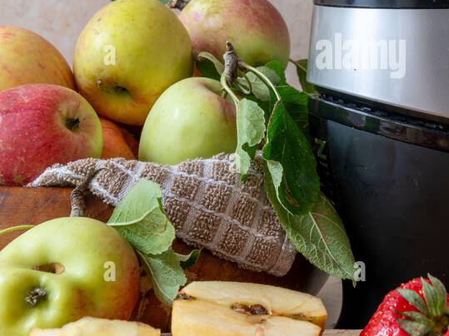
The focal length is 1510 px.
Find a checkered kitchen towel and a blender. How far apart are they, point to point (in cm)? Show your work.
Checkered kitchen towel: pixel (195, 204), depth ≈ 69.2 cm
Blender: pixel (430, 14), depth ≈ 67.3 cm
Offset across the image ≈ 13.7 cm
Depth offset = 69.2 - 67.3 = 1.9 cm
Distance = √(offset across the image² + depth offset²) = √(13.7² + 1.9²) = 13.8 cm
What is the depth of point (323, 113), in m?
0.71
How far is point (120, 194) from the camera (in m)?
0.69
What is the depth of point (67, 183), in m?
0.69
